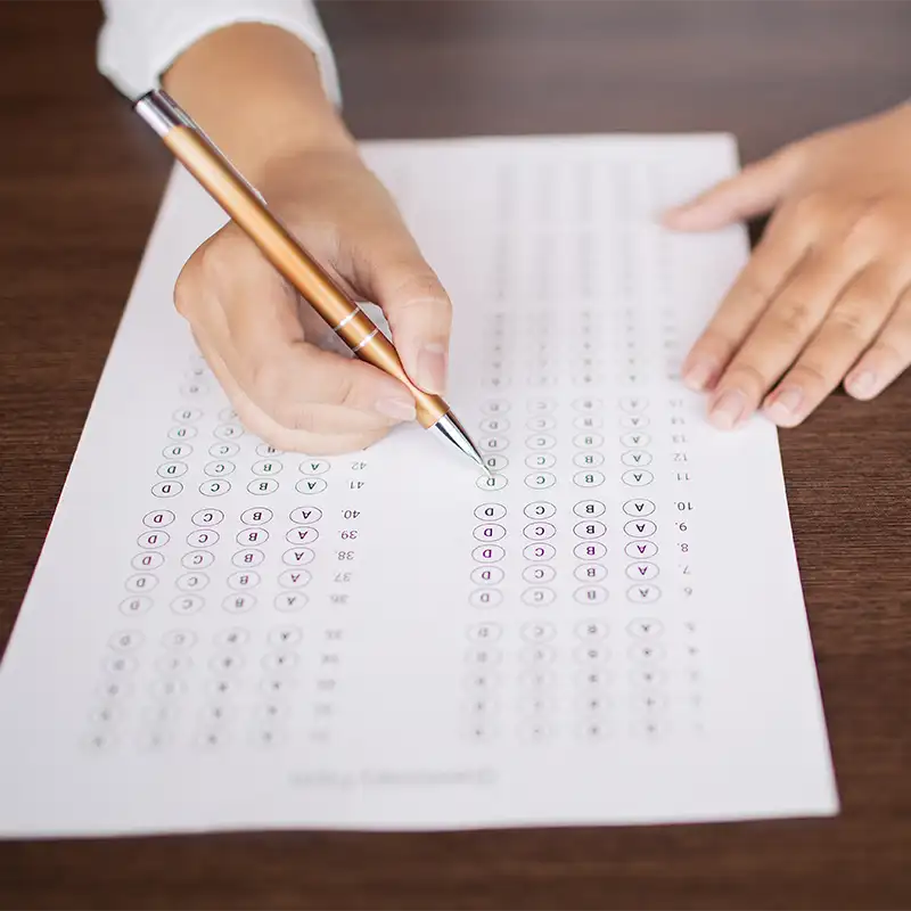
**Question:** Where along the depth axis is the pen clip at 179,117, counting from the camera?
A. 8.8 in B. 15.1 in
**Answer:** B

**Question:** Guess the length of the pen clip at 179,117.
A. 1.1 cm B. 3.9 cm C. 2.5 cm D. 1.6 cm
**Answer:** B

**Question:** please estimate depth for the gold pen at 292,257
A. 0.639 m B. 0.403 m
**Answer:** B

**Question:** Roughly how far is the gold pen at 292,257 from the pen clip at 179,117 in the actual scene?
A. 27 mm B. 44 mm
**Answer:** B

